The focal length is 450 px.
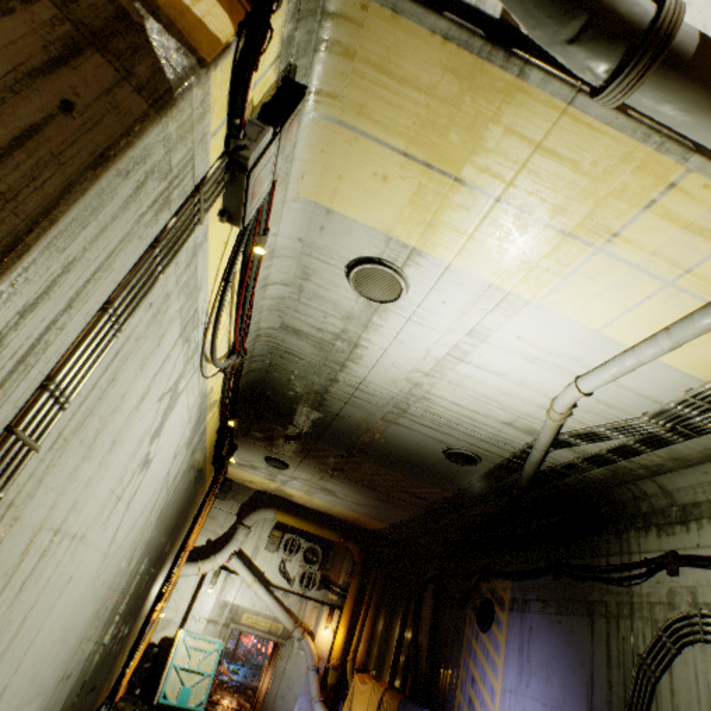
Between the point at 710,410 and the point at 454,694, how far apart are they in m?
10.5

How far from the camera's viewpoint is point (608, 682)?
7.94 m

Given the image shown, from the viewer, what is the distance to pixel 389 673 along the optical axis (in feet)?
51.3

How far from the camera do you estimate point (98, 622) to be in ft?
18.0

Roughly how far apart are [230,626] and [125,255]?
1796cm

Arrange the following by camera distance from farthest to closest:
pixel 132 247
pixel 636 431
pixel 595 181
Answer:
pixel 636 431 > pixel 595 181 > pixel 132 247

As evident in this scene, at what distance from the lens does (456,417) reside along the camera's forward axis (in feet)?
27.8

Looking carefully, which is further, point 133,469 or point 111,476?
point 133,469

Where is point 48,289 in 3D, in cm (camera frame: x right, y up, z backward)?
(-118, 26, -177)

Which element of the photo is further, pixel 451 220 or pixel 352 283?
pixel 352 283

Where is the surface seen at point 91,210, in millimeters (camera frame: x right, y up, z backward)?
(-1053, 583, -1817)

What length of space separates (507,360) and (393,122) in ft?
12.5

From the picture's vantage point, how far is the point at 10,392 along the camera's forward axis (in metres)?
1.82

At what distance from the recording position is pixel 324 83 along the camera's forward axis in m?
3.89

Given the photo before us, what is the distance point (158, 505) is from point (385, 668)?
14659mm

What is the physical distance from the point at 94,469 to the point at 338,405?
21.6 feet

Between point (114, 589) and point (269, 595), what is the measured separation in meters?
12.5

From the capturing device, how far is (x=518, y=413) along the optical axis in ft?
25.2

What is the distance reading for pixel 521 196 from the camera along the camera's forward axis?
4.28 m

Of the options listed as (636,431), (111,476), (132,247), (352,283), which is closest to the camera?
(132,247)

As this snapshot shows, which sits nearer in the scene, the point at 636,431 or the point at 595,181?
the point at 595,181

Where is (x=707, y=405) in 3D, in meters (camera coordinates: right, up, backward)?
(4.66, -0.65, -5.78)

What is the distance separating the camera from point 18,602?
284cm
